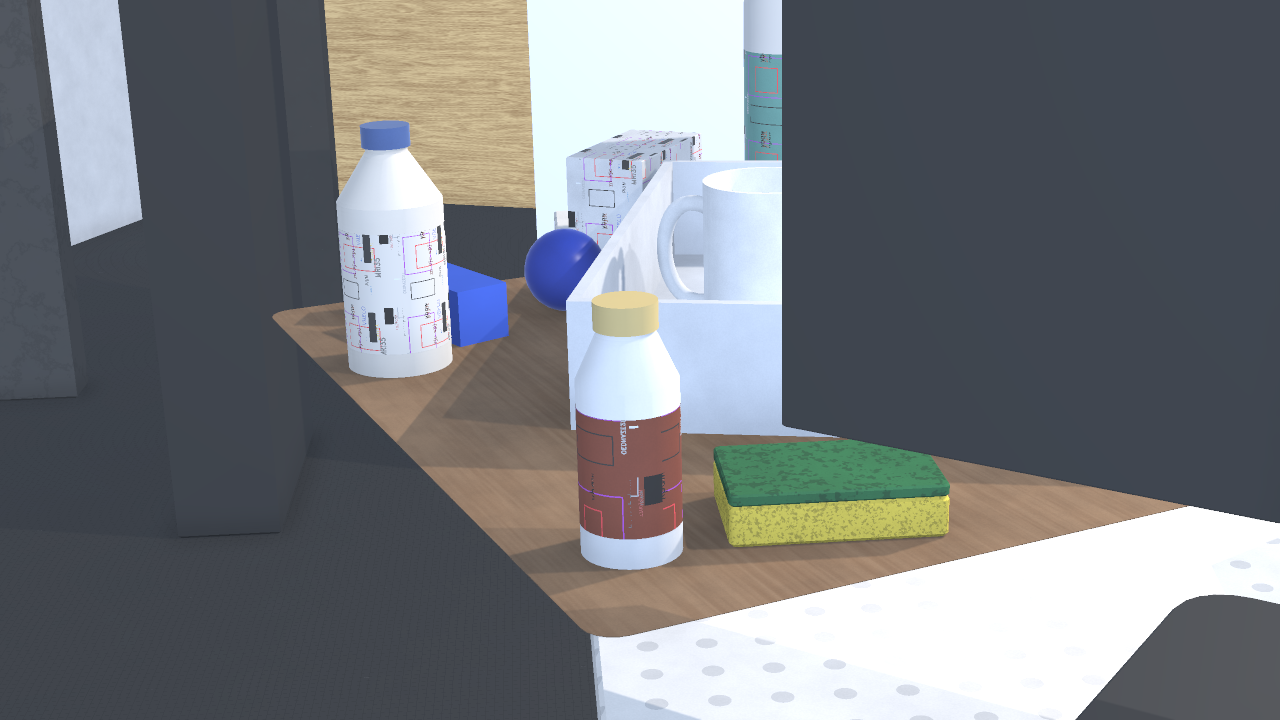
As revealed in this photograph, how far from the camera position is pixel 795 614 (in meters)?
0.754

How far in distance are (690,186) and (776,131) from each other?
84 mm

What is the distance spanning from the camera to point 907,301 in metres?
0.692

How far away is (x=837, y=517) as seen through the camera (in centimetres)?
82.0

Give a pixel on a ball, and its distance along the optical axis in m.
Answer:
[558, 265], 1.185 m

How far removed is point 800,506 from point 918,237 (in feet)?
0.596

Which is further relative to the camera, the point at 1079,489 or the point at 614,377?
the point at 1079,489

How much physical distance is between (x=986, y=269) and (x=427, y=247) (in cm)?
48.0

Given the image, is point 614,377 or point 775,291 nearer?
point 614,377

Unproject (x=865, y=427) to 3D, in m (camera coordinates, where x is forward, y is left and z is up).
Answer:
(0.719, -0.092, -0.028)

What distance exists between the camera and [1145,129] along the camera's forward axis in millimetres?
620

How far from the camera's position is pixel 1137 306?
0.639m

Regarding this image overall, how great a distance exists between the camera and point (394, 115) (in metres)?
4.464

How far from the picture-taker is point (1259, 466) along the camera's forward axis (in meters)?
0.628

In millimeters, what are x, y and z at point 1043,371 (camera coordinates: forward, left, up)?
(667, -153, -4)

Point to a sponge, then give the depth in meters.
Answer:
(827, 493), 0.816 meters

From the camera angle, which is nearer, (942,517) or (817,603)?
(817,603)

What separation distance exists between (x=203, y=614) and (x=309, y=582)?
0.484 feet

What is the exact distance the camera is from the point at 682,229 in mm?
1346
